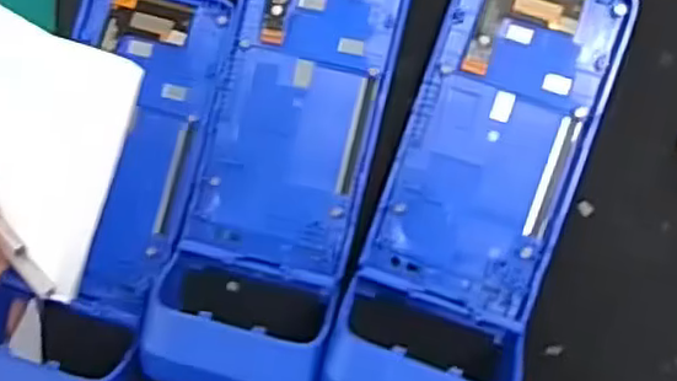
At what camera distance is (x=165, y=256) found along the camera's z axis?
1.273 feet

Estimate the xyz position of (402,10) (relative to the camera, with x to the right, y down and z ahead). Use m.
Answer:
(0.030, -0.087, 0.381)

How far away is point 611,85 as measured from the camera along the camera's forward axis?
0.375 m

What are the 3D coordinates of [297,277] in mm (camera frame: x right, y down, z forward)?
(-20, 41, 376)

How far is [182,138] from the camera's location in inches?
15.46

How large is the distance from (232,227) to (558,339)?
16.6cm

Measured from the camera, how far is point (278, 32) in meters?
0.384

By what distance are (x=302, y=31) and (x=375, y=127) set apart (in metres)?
0.059

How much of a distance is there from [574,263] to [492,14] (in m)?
0.127

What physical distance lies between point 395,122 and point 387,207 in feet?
0.134

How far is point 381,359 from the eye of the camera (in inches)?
13.54

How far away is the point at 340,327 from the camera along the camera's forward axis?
0.347 metres

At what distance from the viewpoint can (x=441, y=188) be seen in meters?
0.380

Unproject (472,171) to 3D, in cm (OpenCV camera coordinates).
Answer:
(6.3, -0.9, 37.9)

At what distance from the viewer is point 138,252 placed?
39.6 cm

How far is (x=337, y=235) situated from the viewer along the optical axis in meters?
0.381

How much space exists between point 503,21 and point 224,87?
138mm

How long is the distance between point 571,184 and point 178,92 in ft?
0.641
